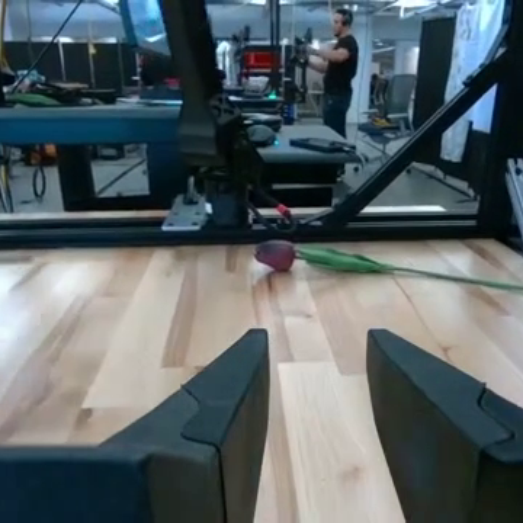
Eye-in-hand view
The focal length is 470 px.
If the robot shifts sideways to the camera's right, does it go away from or toward the green stem at [500, 285]?
=> toward
As the wrist camera sees it, which direction, left or right, brings the gripper toward contact with the green stem at [500, 285]?
=> right
